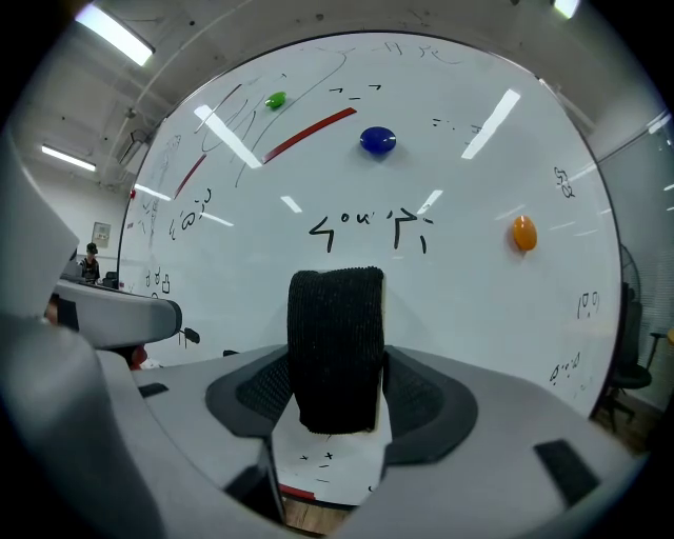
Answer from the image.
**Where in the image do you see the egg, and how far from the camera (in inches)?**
not in view

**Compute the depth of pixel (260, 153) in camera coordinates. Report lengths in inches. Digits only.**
5.3

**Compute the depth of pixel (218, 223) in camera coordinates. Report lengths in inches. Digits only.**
5.4

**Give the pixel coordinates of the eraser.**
(334, 348)

